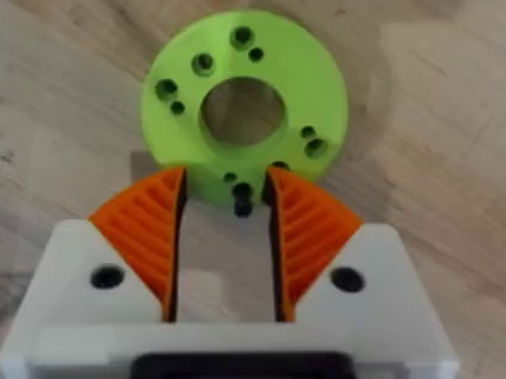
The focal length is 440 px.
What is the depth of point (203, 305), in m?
0.26
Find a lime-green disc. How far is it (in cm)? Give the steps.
Location: (251, 44)
Opposite edges: (145, 140), (338, 70)
Apparent size = sqrt((338 - 145)^2 + (140 - 70)^2) = 205 px
True size ≈ 8.8 cm
Depth = focal length * true size / apparent size = 440 * 8.8 / 205 = 18.9 cm
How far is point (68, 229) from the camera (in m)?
0.16
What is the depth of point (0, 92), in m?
0.21
